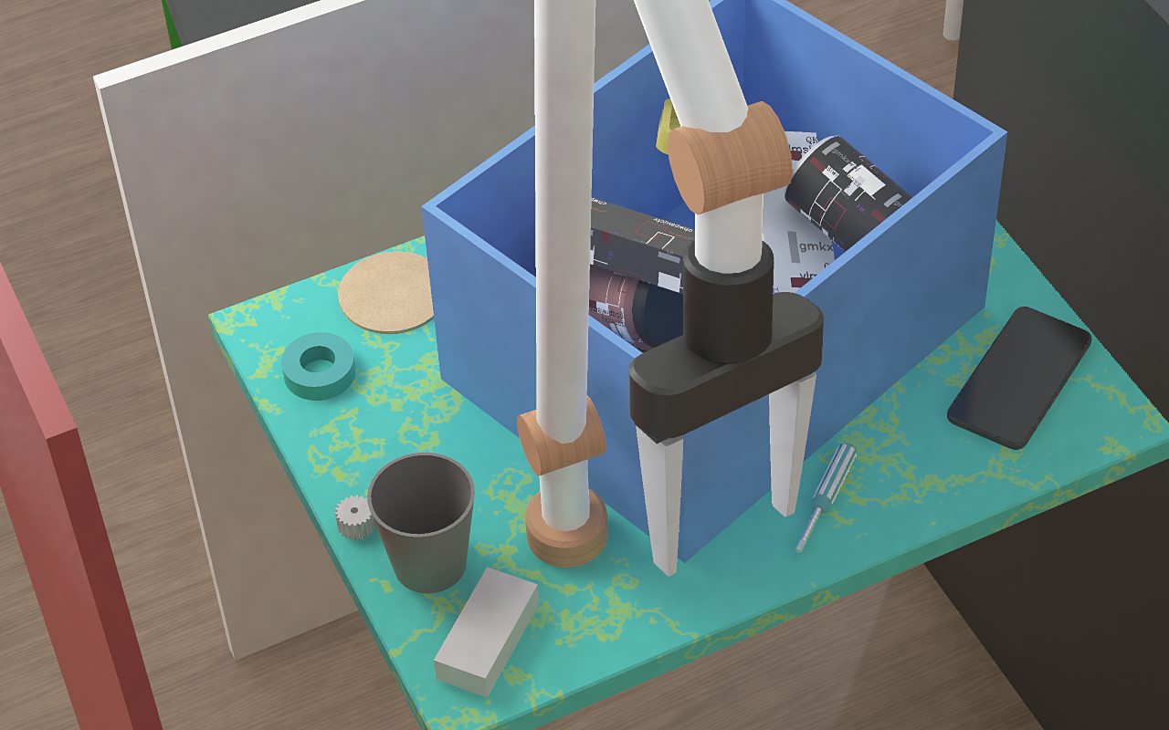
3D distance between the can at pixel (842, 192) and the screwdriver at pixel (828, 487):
26 centimeters
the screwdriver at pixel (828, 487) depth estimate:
216 centimeters
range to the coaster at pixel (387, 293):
234 centimeters
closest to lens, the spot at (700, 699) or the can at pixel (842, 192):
the can at pixel (842, 192)
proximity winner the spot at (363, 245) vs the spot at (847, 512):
the spot at (847, 512)
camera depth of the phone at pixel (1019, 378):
224 centimeters
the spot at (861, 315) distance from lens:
212 centimeters
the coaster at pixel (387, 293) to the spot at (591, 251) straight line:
29 centimeters
